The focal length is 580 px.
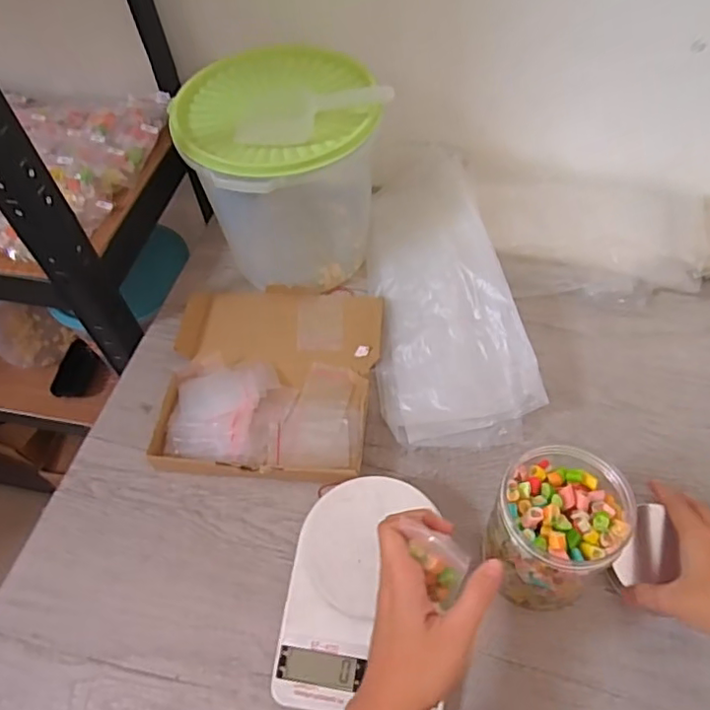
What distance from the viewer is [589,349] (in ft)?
2.06

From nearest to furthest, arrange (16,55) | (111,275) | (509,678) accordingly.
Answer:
(509,678) → (111,275) → (16,55)

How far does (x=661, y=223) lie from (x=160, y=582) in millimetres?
651

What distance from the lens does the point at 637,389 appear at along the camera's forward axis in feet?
1.94

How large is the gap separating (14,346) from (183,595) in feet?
2.49

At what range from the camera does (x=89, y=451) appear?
1.931 feet

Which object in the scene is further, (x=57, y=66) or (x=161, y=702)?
(x=57, y=66)

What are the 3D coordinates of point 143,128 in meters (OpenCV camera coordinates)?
(-0.264, -0.283, 0.723)

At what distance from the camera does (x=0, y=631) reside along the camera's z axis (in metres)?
0.49

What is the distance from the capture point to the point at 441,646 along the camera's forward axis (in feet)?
1.11

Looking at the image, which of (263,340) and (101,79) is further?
(101,79)

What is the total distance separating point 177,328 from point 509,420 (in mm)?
382

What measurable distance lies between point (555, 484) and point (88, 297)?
1.642 ft

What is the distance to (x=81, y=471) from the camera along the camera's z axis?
0.57m

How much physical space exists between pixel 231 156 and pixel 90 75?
0.44 m

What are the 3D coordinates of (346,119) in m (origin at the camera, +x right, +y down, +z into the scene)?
(-0.008, -0.226, 0.557)

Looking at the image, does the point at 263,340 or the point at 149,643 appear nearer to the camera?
the point at 149,643

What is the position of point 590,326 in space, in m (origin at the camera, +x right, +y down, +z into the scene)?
(0.262, -0.031, 0.644)

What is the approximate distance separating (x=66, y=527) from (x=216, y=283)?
32.1 cm

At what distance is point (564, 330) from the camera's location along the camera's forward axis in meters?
0.64

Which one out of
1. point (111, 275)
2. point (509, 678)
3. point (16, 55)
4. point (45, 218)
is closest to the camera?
point (509, 678)

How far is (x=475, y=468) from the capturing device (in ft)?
1.80

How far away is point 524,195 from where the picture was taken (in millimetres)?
703
